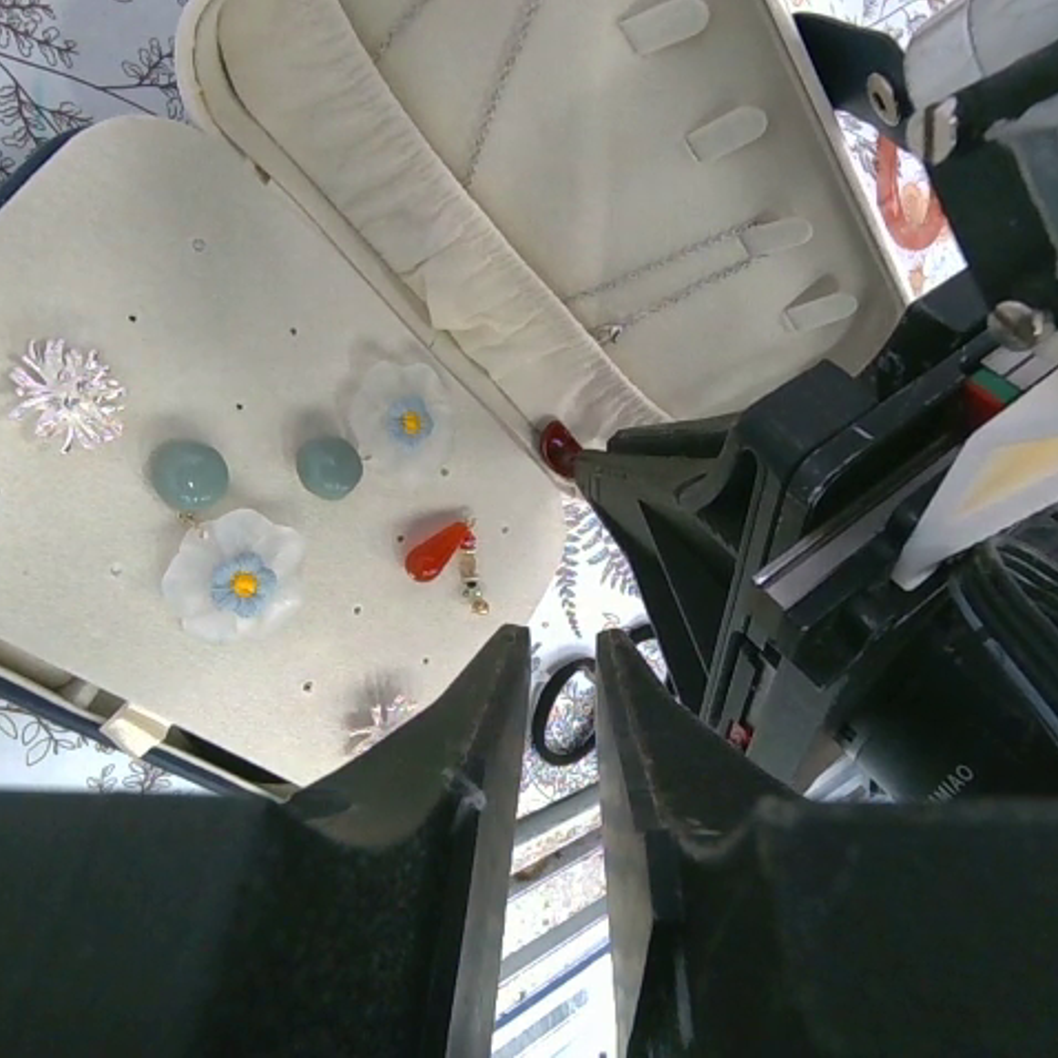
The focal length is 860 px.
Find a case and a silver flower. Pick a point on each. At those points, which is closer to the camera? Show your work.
Case: pixel (583, 204), depth ~ 19.3 cm
Silver flower: pixel (67, 388), depth ~ 15.6 cm
Depths: 15.6 < 19.3
Answer: silver flower
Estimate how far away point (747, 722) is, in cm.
16.5
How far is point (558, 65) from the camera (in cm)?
16.9
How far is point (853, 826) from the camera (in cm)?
3.4
